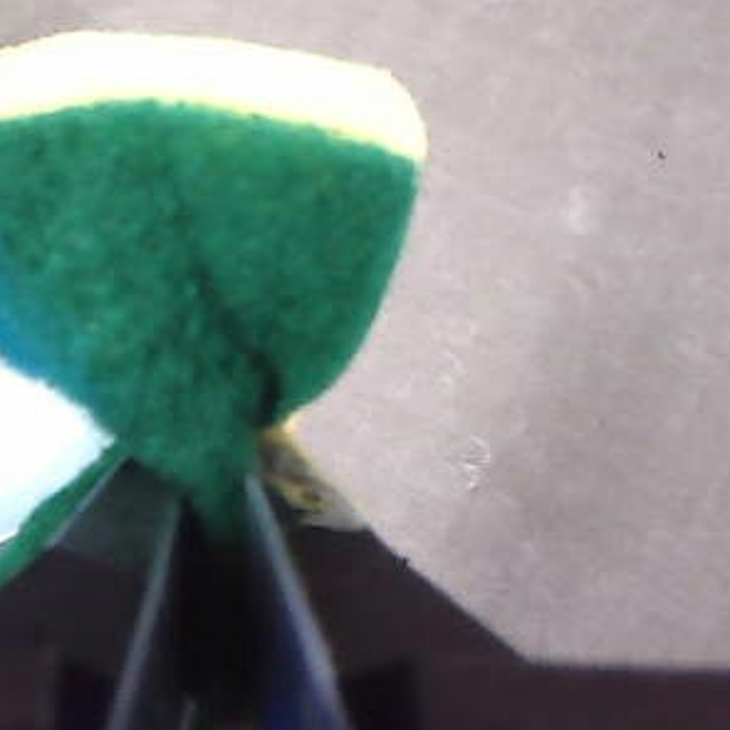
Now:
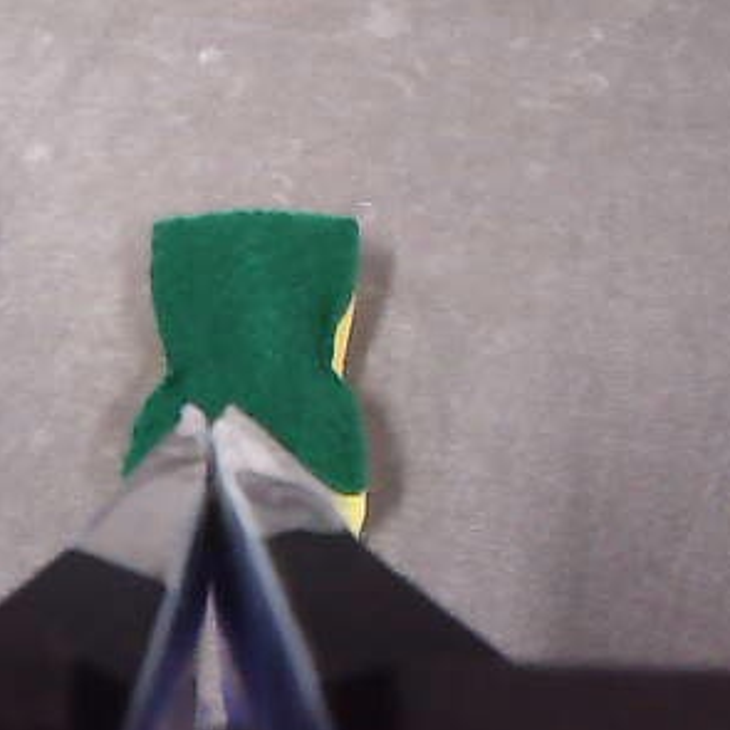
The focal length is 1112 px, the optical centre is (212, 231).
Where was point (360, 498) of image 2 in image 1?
hidden
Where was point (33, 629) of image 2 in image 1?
on the gripper
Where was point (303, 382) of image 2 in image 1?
hidden
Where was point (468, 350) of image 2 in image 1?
[574, 584]
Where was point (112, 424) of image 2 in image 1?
hidden
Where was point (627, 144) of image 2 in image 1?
out of view
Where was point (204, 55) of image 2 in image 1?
hidden
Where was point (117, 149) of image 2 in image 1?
hidden
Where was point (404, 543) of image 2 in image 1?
out of view
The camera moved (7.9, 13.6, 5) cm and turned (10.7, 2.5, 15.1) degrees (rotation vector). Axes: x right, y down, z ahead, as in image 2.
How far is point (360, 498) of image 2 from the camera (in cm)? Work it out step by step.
Match in image 1: hidden, so can't triangulate
Estimated depth: about 30.2 cm
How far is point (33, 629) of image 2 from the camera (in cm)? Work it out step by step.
Match in image 1: it moves with the camera, so can't triangulate
Estimated depth: about 8.2 cm
